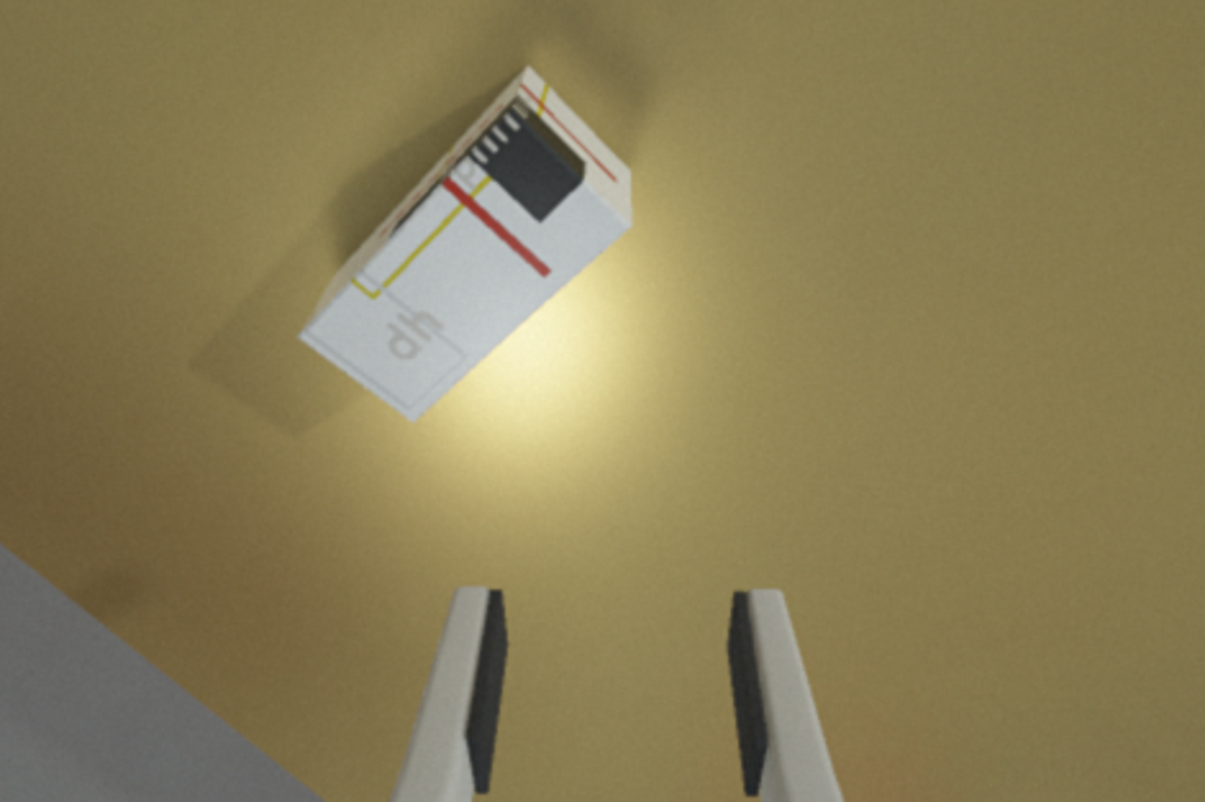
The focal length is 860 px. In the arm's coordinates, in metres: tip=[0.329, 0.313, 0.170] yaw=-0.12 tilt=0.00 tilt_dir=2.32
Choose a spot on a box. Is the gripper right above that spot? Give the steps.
Box: at (473, 249)
Spot straight below the gripper: (621, 245)
Offset right in the image: about -0.035 m
Offset up in the image: about 0.015 m
Image right, in the arm's axes = (cos(yaw), sin(yaw)) = (cos(-0.12), sin(-0.12)) = (0.993, -0.120)
Image up, in the arm's axes = (-sin(yaw), cos(yaw)) = (0.120, 0.993)
Move = offset right * image right + offset up * image up = -0.035 * (0.993, -0.120) + 0.015 * (0.120, 0.993) = (-0.033, 0.019) m
Target = tip + move = (0.329, 0.313) + (-0.033, 0.019) = (0.296, 0.332) m
Distance to move = sqrt((-0.033)^2 + 0.019^2) = 0.038 m
Lined up (within 0.02 m)? 0.038 >= 0.02, so no
